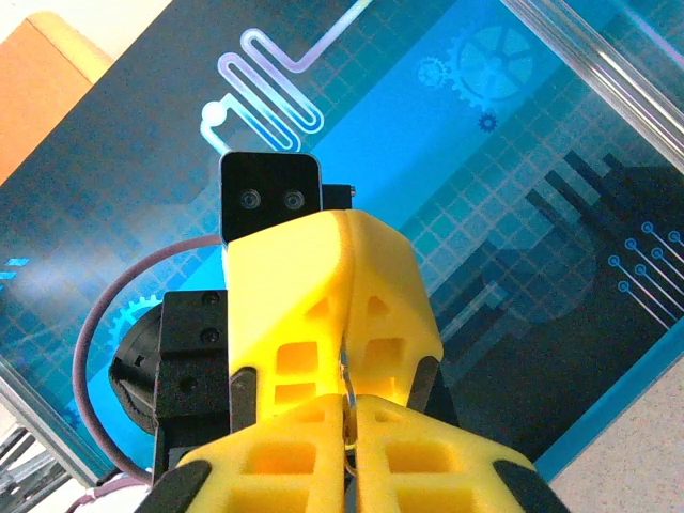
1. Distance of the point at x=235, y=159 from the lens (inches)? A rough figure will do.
7 in.
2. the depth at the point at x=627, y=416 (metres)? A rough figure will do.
0.57 m.
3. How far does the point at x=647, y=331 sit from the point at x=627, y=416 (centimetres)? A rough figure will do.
16 cm.
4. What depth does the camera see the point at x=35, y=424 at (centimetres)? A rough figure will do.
68 cm.
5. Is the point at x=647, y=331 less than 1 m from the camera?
Yes.
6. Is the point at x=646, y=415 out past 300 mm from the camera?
Yes.
